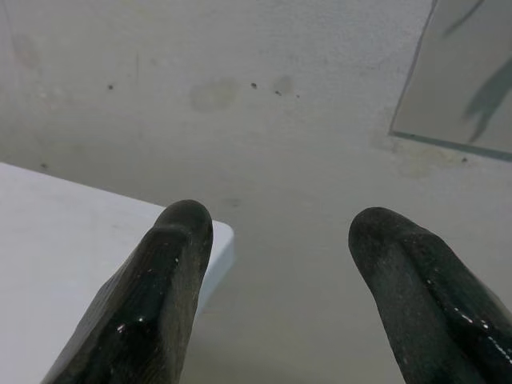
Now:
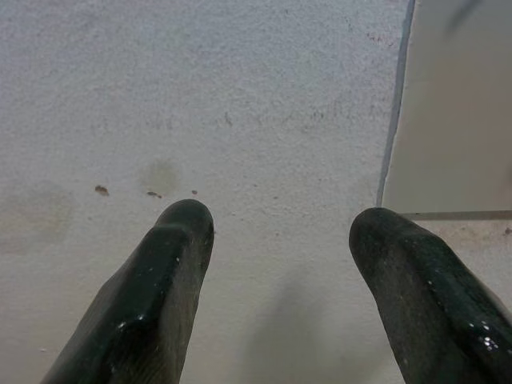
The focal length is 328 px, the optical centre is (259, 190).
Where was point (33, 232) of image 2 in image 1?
[215, 102]
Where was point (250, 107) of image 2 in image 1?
[339, 57]
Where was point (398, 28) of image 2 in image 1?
[417, 31]
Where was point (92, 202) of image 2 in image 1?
[249, 91]
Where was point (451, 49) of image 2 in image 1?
[442, 46]
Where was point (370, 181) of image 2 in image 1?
[390, 109]
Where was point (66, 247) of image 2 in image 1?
[227, 114]
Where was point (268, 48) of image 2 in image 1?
[354, 30]
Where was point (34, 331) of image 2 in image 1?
[191, 162]
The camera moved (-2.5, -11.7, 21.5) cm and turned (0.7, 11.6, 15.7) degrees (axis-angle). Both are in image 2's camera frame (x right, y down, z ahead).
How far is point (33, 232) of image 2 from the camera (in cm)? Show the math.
In image 1: (215, 102)
Lens distortion: small
With the camera's turn undone = (215, 102) rotated by (-0.7, -11.6, -15.7) degrees = (122, 127)
Disparity in y = 127 - 232 = -105 px
Pixels from centre = 127 - 190 = -63 px
Depth = (focal length * move down - pixels from centre * move ahead) / disparity = (328 * (-11.7) - (-63) * 21.5) / (-105) = (-3837.6 - (-1354.5)) / (-105) = -2483.1 / (-105) = 23.6 cm
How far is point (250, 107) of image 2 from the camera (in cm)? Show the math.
In image 1: (339, 57)
Lens distortion: small
With the camera's turn undone = (339, 57) rotated by (-0.7, -11.6, -15.7) degrees = (234, 56)
Disparity in y = 56 - 107 = -51 px
Pixels from centre = 56 - 190 = -134 px
Depth = (focal length * move down - pixels from centre * move ahead) / disparity = (328 * (-11.7) - (-134) * 21.5) / (-51) = (-3837.6 - (-2881)) / (-51) = -956.6 / (-51) = 18.8 cm
